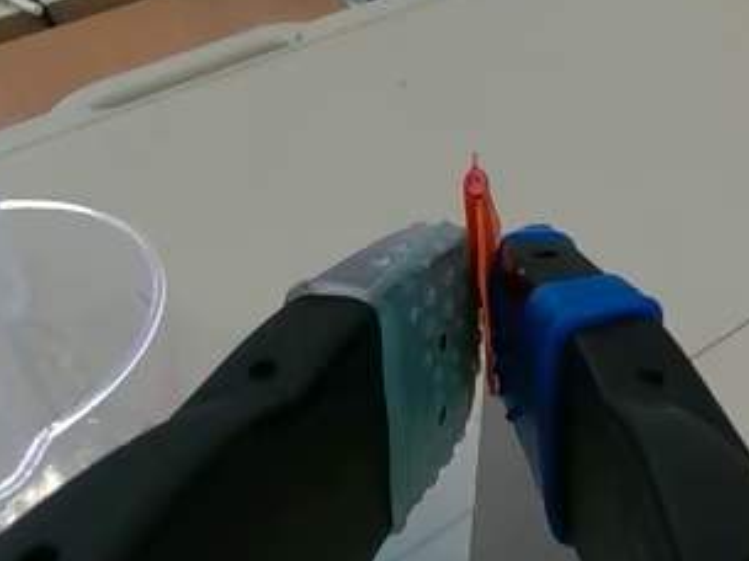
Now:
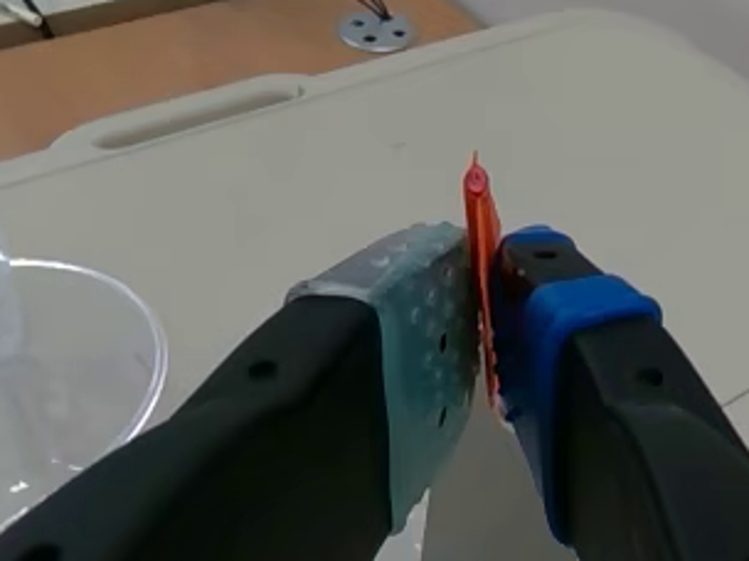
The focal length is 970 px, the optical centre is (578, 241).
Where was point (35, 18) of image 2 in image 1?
[36, 7]
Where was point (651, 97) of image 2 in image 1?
[657, 16]
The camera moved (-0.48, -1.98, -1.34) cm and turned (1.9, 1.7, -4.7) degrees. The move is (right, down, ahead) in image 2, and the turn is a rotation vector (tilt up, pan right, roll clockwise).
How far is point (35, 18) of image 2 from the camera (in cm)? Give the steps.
Same point in image 1: (36, 7)
Lens distortion: too large to triangulate
Depth by eye ≈ 85.4 cm
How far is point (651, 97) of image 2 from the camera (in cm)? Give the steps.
Same point in image 1: (657, 16)
Lens distortion: small
Corrected for the turn = (657, 16) rotated by (-1.9, -1.7, 4.7) degrees = (644, 56)
Parallax in y = 56 − 97 = -41 px
Pixels from centre = 56 − 241 = -185 px
Depth = (focal length × move down − pixels from centre × move ahead) ÷ parallax = (970 × (-1.98) − (-185) × (-1.34)) ÷ (-41) = (-1920.6 − 247.9) ÷ (-41) = -2168.5 ÷ (-41) = 52.9 cm
